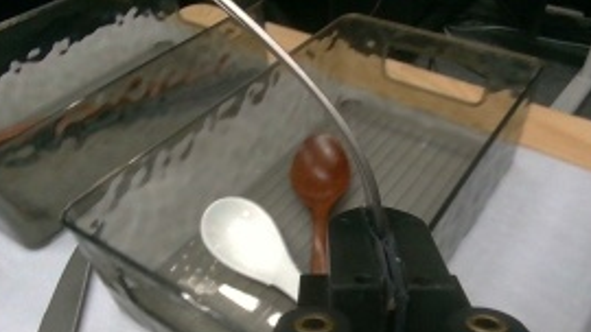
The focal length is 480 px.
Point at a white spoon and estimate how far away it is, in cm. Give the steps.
Pixel: (239, 234)
Opposite edges: (205, 216), (293, 260)
Apparent span = √((293 − 205)² + (260 − 216)²) = 98 px
Physical span ≈ 6.0 cm
Distance = focal length × physical span / apparent span = 480 × 6.0 / 98 = 29.4 cm
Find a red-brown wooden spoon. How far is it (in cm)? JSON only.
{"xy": [320, 173], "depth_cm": 32.0}
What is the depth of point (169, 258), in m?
0.299
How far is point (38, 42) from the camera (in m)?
0.401
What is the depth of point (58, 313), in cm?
26.9
